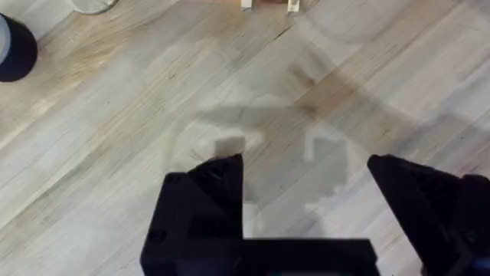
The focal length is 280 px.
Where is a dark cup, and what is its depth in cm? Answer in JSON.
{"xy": [17, 41], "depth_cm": 38.5}
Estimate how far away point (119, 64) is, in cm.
41.6
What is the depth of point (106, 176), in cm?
41.5
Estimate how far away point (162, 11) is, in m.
0.416
